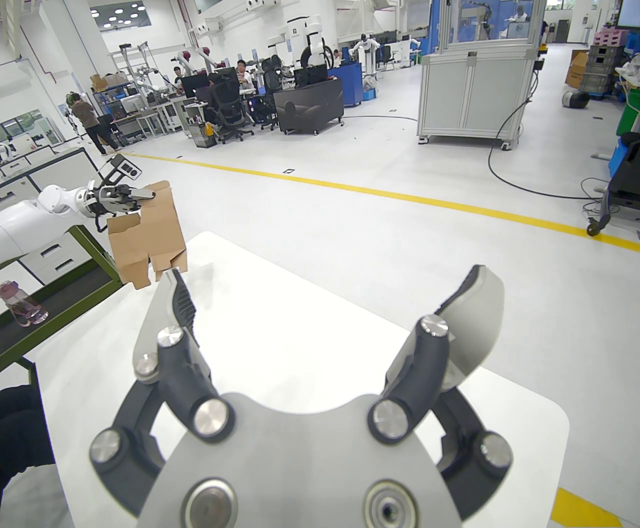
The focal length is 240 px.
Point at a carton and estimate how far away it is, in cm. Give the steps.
Position in the image: (149, 236)
Edges: (110, 245), (180, 227)
Span in pixels = sqrt((180 - 110)**2 + (245 - 227)**2) = 72 px
True span ~ 14.5 cm
Distance = focal length * true span / span in pixels = 240 * 14.5 / 72 = 48.3 cm
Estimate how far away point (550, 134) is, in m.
2.687
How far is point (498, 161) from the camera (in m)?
2.328
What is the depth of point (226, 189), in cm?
252.2
